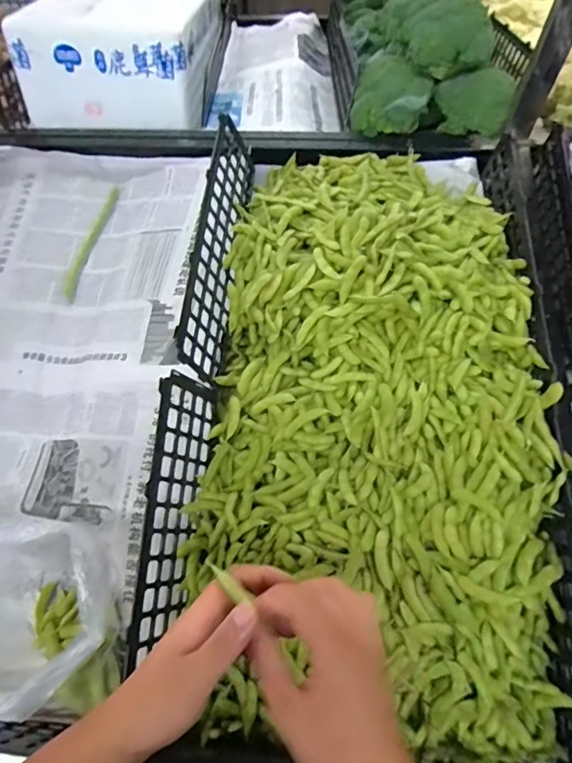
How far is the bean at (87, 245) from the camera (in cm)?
74.4
